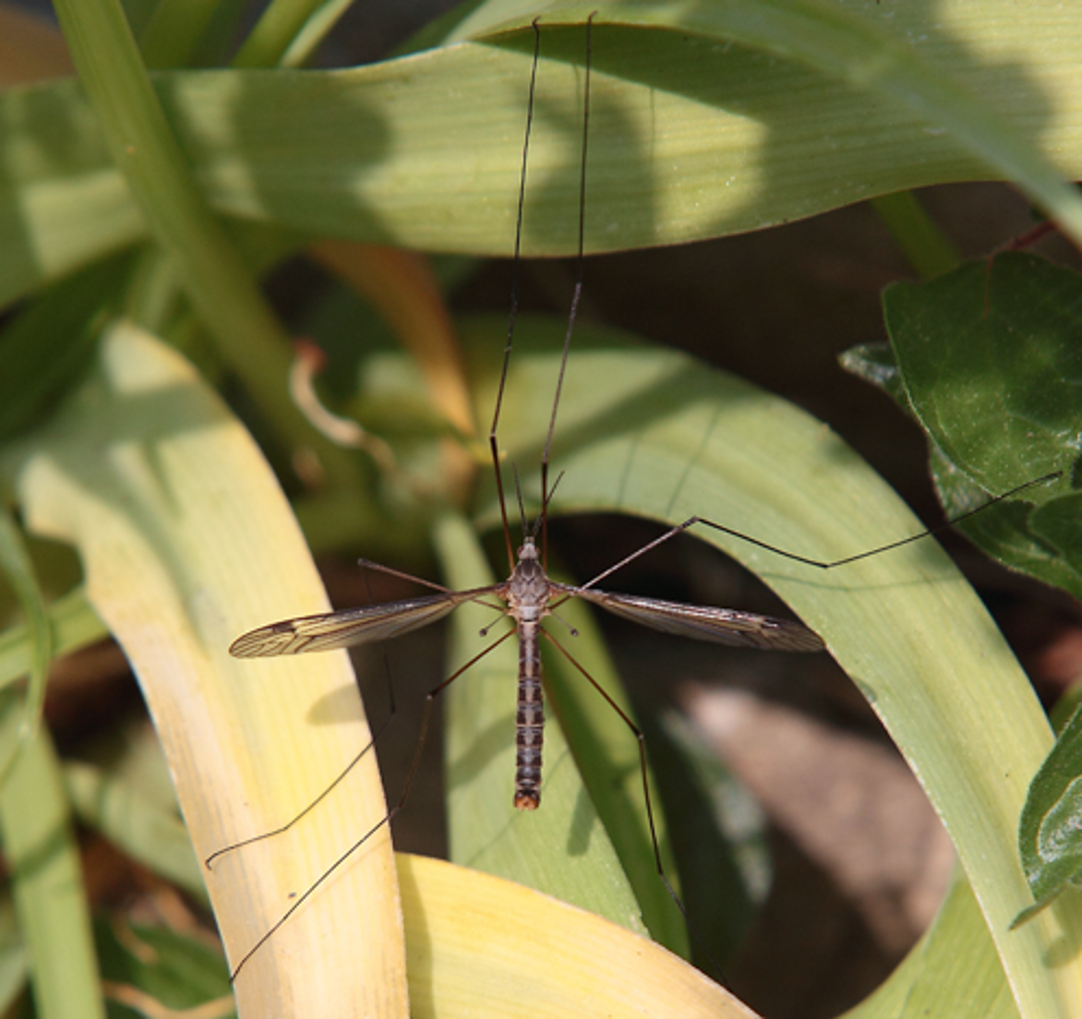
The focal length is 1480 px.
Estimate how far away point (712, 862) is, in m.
0.11
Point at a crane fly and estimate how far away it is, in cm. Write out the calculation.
Pixel: (535, 592)
Edge pixels: (234, 972), (587, 22)
Size in pixels = √((587 − 234)² + (972 − 22)²) = 1013 px
Physical size ≈ 6.5 cm
Depth = focal length × physical size ÷ size in pixels = 1480 × 6.5 ÷ 1013 = 9.5 cm
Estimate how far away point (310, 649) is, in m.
0.09
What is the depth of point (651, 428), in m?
0.10
